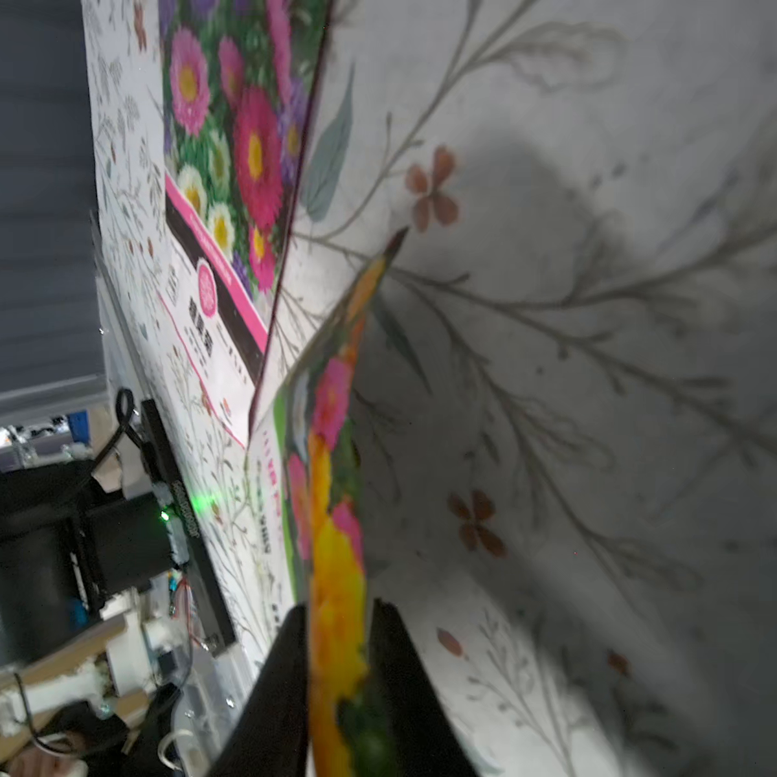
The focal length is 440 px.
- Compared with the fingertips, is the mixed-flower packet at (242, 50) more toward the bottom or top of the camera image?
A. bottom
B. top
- B.
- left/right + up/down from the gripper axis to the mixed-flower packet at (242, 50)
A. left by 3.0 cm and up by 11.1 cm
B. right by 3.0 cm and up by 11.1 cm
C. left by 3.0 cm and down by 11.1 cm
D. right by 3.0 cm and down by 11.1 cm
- A.
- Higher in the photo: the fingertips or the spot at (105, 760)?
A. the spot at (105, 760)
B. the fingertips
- B.
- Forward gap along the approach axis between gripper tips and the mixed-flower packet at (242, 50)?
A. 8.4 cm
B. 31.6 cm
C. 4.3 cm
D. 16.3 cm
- A.
